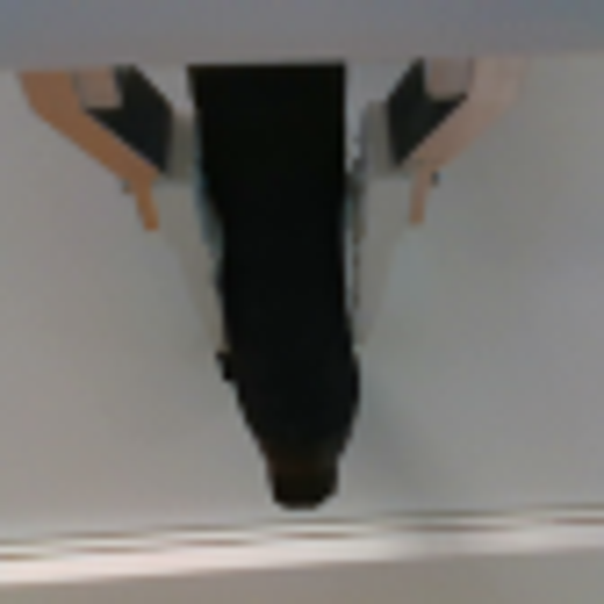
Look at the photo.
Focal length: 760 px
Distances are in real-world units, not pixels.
Judging from the image, how far is the point at (39, 276) from the point at (586, 233)? Reply in plain English. -> They're about 282 mm apart.
Find the distance between the point at (586, 233) and the camera. Reply in plain English. -> That's 394 mm.
i need the depth for the point at (550, 183)
Reply in plain English. -> The point at (550, 183) sits about 378 mm away.
Can you measure the point at (550, 183) to the point at (463, 255)? Reply in plain English. -> Estimated: 55 mm.
